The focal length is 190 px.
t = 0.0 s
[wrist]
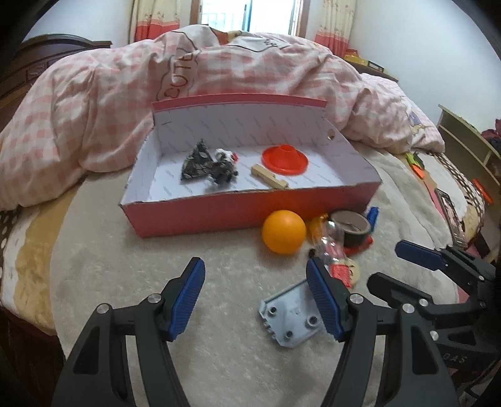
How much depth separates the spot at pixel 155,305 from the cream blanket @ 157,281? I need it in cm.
7.9 cm
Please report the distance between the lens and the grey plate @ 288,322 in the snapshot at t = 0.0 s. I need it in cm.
12.8 cm
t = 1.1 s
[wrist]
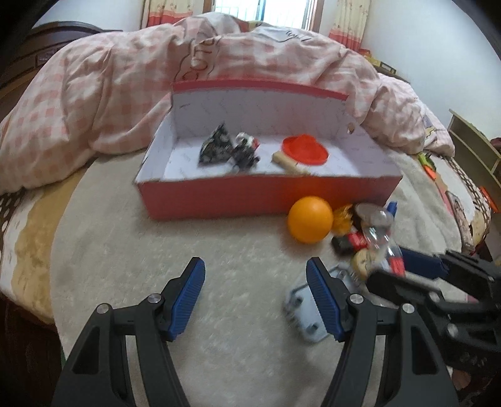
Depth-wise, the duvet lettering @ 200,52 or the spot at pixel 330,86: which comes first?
the duvet lettering @ 200,52
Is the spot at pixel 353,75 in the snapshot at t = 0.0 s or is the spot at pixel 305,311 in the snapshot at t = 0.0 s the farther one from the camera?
the spot at pixel 353,75 in the snapshot at t = 0.0 s
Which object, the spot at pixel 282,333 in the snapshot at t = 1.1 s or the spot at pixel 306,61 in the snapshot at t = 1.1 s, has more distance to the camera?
the spot at pixel 306,61 in the snapshot at t = 1.1 s
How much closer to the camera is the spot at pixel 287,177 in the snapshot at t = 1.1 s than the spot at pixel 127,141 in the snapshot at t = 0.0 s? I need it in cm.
8.0 cm
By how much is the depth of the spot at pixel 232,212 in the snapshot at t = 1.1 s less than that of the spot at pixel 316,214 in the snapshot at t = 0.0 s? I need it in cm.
2.6 cm
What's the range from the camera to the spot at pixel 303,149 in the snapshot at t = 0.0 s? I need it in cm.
31.1 cm
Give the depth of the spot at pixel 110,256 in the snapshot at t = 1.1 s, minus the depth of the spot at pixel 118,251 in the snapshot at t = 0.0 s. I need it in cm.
-2.4 cm
